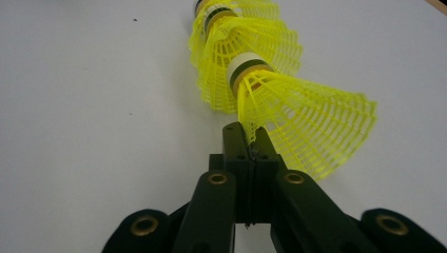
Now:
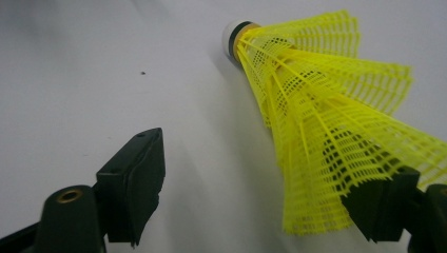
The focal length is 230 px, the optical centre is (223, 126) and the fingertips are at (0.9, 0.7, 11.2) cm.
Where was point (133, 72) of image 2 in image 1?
[127, 18]
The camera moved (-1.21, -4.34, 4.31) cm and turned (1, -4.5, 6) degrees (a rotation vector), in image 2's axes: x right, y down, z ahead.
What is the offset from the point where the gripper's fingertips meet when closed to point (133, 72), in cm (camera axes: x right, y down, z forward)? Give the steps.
Same point in image 1: (127, 18)
Lens distortion: small
Without the rotation = (127, 18) rotated by (-1, 4.5, -6) degrees = (138, 35)
Shift in y = 35 - 72 = -37 px
Pixels from centre = 35 - 126 = -91 px
Depth = (focal length * move down - pixels from centre * move ahead) / shift = (230 * (-4.34) - (-91) * 4.31) / (-37) = (-998.2 - (-392.21)) / (-37) = -605.99 / (-37) = 16.4 cm
Right of the camera = (x - centre x) * depth / focal length = (133 - 223) * 16.4 / 230 = -6.4 cm
Down from the camera = (y - centre y) * depth / focal length = (72 - 126) * 16.4 / 230 = -3.9 cm
From the fingertips = (right, down, depth) - fingertips = (-6.4, -3.9, 16.4) - (0.9, 0.7, 11.2) = (-7.3, -4.6, 5.2) cm
Between the fingers? no
